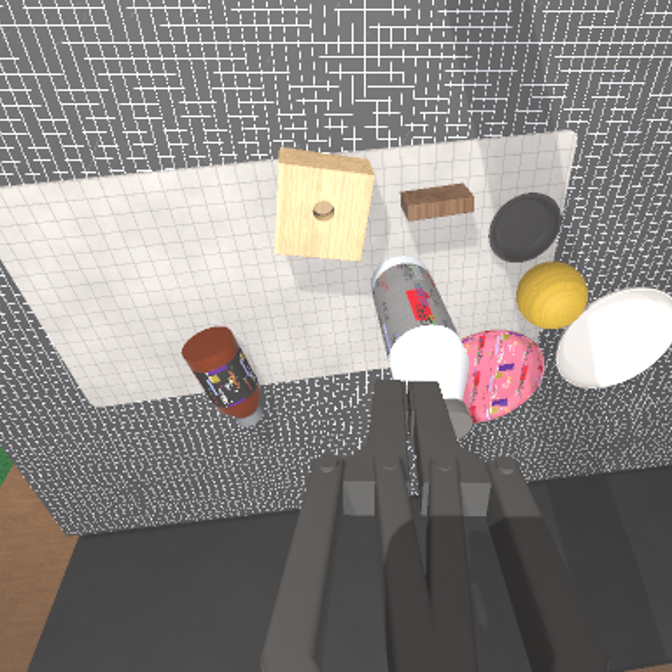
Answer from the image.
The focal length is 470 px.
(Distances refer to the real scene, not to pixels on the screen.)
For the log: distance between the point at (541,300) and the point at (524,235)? roughly 6.7cm
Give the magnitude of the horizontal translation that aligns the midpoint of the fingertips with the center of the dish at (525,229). roughly 18.6cm
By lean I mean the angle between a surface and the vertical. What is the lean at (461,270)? roughly 90 deg
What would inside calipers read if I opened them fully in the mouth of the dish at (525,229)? roughly 6.4cm
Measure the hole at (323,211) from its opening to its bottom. roughly 1.4cm
